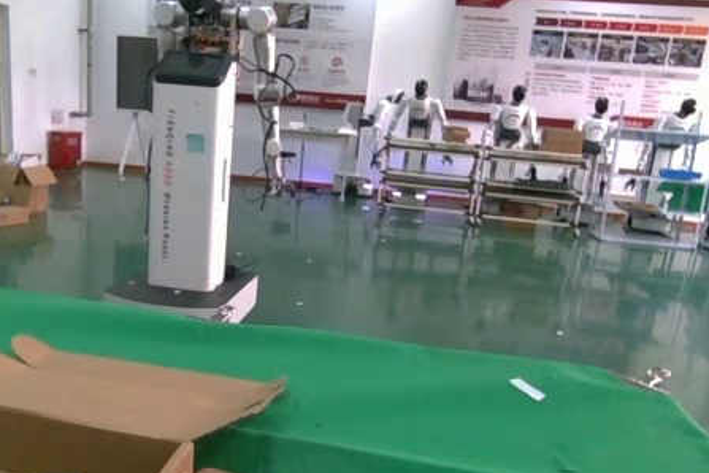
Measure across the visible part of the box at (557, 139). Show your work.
Actual span ≈ 35.8 cm
Endpoints: (542, 138), (582, 142)
Span in the image = √((582 - 542)² + (142 - 138)²) = 40 px
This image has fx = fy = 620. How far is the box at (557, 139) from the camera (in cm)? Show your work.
Distance = focal length × actual span / span in the image = 620 × 35.8 / 40 = 554.9 cm
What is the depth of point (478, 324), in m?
3.381
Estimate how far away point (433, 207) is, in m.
6.412
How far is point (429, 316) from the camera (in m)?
3.428
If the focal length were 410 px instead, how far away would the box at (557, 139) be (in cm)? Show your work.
Distance = focal length × actual span / span in the image = 410 × 35.8 / 40 = 366.9 cm
